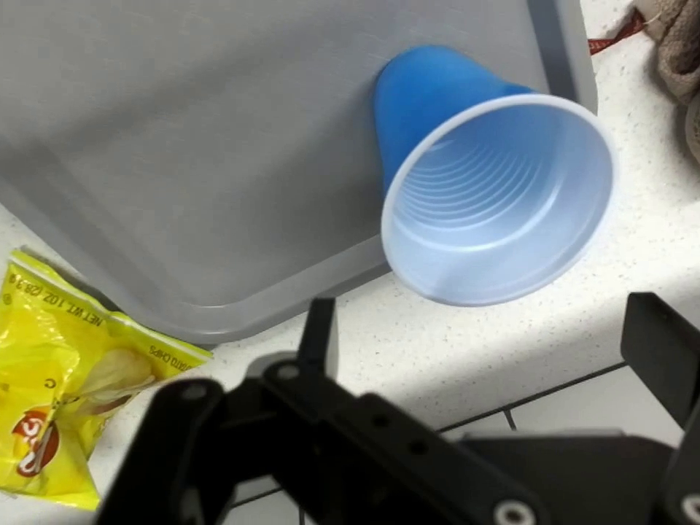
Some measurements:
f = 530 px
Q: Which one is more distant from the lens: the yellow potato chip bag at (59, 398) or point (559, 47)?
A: The yellow potato chip bag at (59, 398)
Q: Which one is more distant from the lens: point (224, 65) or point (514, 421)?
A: Point (514, 421)
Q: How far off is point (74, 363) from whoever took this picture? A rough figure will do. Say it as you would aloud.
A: Thirty-two centimetres
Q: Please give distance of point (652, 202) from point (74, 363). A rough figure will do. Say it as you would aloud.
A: Thirty-eight centimetres
